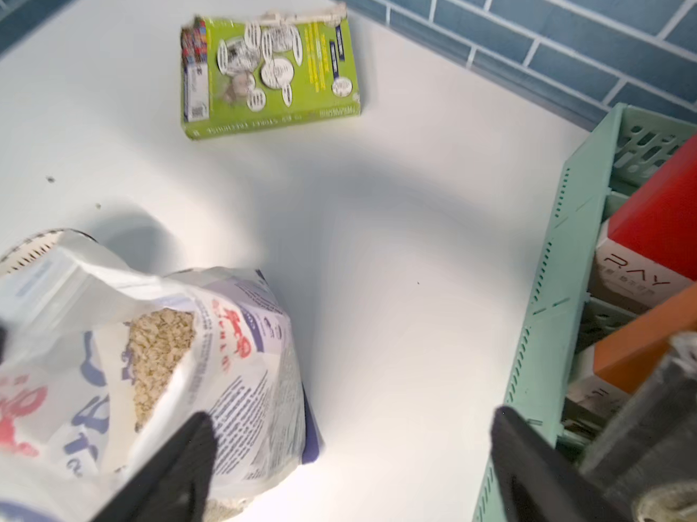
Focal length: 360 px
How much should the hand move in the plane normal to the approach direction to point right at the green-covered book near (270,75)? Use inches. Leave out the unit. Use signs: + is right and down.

[-3.3, -1.7]

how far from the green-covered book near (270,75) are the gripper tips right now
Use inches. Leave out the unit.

14.4

